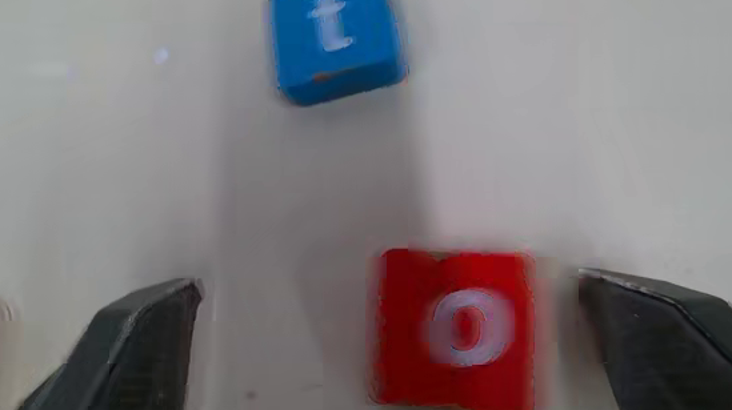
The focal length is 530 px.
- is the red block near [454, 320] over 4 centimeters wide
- no
